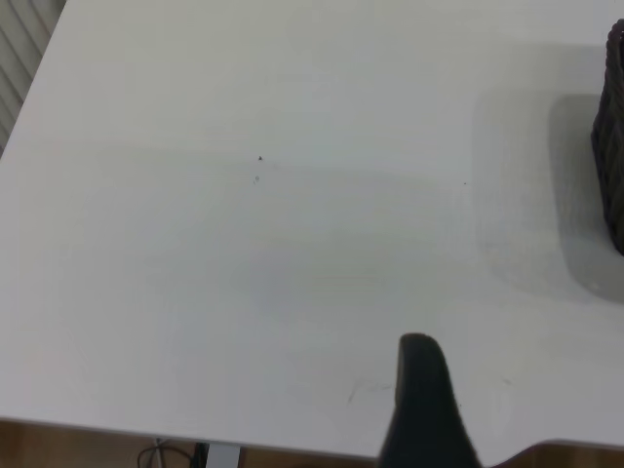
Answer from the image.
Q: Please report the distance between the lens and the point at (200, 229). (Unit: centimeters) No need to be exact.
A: About 47 cm from the camera.
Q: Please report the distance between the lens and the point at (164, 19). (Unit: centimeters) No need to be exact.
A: About 57 cm from the camera.
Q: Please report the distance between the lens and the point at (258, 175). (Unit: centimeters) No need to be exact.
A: About 50 cm from the camera.
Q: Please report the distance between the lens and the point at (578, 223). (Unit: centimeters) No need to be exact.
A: About 48 cm from the camera.
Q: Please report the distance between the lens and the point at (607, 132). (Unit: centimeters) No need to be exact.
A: About 48 cm from the camera.
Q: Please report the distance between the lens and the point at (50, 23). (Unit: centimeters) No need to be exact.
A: About 62 cm from the camera.
